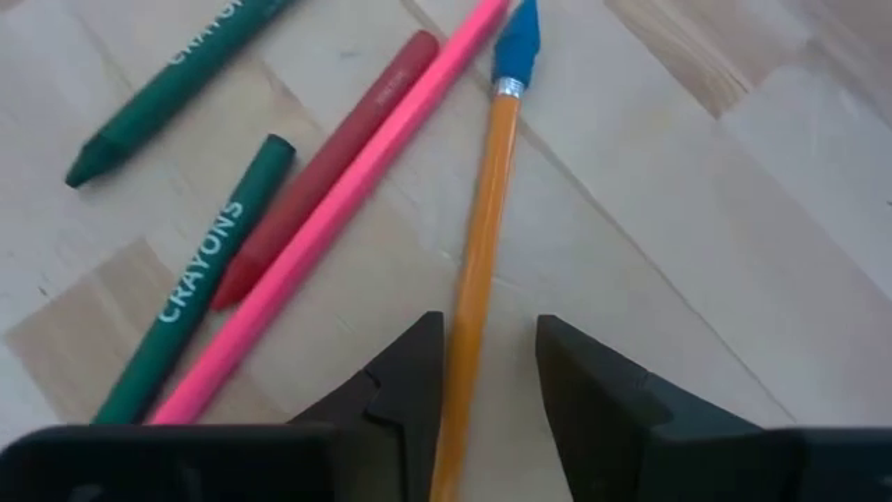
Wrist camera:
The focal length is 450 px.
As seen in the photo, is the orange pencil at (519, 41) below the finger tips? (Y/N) N
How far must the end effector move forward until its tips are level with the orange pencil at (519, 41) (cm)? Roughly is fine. approximately 3 cm
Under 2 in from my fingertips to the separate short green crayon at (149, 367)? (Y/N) N
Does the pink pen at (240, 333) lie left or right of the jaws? left
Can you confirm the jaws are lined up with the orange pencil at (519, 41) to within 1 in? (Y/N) N
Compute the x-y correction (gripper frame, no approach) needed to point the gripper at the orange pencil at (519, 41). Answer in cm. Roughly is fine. 1 cm to the right, then 7 cm up
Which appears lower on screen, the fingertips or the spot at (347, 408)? the spot at (347, 408)
